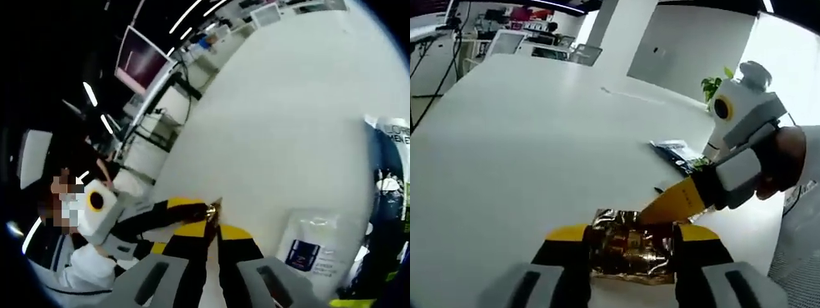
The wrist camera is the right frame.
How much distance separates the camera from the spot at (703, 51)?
233.5 cm
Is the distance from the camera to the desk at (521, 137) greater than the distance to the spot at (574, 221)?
yes
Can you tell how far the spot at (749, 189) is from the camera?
10.7 cm
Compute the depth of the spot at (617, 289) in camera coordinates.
9.2 cm
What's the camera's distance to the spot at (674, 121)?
48.9 cm
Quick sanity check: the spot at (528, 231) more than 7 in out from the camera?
no
